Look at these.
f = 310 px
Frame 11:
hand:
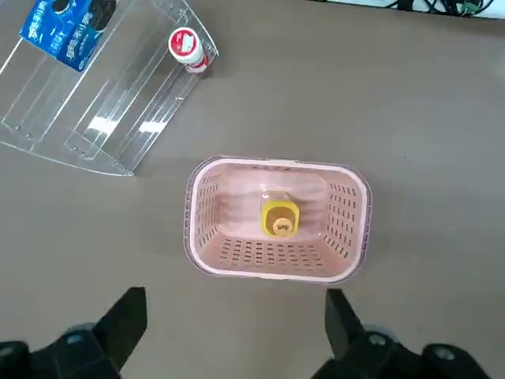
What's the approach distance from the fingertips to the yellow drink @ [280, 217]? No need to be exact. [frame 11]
32 cm
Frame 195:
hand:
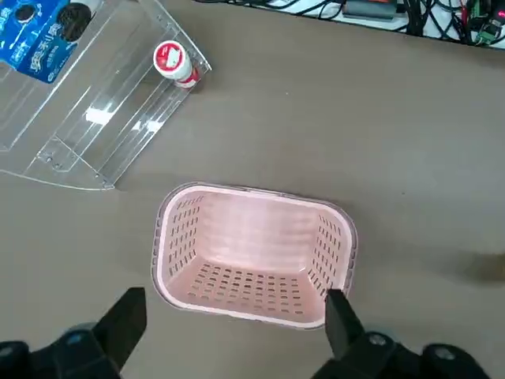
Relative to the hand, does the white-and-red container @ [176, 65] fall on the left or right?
Left
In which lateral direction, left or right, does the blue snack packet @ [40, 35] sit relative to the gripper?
Left
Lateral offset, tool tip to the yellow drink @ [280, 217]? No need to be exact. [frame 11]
Right: 4 cm
